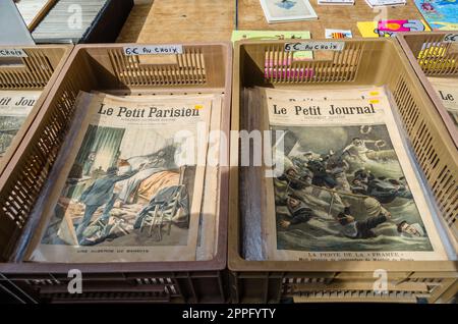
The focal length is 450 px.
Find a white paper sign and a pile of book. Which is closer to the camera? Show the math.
White paper sign: at (315, 46), depth ≈ 99.9 cm
Pile of book: at (333, 178), depth ≈ 90.1 cm
Comparison: 90.1 < 99.9
Closer: pile of book
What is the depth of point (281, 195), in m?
0.876
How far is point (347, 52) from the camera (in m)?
1.035
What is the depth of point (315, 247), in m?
0.802
